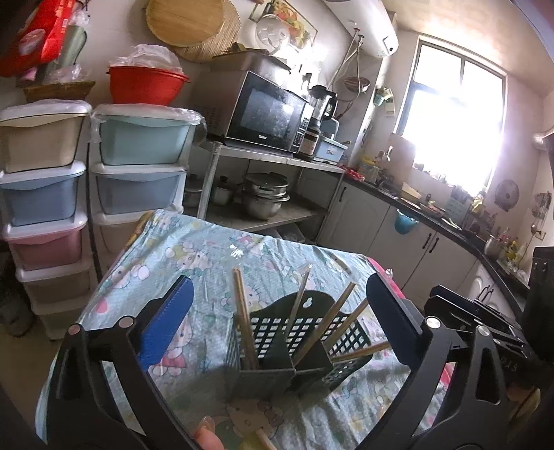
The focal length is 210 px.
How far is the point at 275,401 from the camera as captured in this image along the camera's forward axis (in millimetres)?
222

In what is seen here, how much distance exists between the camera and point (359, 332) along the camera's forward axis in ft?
0.83

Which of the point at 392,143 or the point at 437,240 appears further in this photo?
the point at 392,143

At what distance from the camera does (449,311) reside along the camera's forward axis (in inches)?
4.31

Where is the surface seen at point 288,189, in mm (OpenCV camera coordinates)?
(107, -265, 1790)

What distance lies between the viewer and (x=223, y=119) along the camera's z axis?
668 mm

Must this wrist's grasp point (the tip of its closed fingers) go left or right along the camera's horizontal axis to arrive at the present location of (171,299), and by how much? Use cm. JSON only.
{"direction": "left", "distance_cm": 4.8}

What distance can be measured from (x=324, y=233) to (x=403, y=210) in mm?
675

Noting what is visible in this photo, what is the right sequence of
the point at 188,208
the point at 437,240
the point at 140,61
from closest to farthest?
the point at 140,61 < the point at 188,208 < the point at 437,240

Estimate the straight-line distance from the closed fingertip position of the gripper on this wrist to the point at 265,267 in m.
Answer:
0.40

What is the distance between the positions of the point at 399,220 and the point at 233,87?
1.28 metres

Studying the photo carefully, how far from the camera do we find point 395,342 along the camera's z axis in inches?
2.75

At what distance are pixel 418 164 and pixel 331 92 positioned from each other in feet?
4.22

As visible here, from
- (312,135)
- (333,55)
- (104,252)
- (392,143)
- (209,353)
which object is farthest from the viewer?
(392,143)

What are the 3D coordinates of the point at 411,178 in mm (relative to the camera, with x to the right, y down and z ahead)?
(1276, -397, 1701)

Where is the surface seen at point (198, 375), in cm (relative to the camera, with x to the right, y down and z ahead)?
(-10.8, 21.6, 22.7)

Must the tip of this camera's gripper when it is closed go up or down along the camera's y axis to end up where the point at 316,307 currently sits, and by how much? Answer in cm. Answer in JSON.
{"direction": "down", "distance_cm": 7.6}

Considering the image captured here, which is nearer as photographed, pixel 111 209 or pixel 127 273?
pixel 127 273

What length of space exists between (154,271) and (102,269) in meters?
0.45

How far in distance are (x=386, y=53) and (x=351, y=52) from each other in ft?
1.29

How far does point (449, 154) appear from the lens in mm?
1488

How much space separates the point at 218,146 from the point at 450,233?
60.22 inches

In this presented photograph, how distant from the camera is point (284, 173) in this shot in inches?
64.83

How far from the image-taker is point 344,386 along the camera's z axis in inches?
10.35

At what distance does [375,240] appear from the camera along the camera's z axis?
4.895 ft

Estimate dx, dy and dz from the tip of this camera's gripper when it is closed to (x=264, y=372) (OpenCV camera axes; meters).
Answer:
(-0.012, 0.120, 0.047)

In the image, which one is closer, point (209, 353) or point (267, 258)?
point (209, 353)
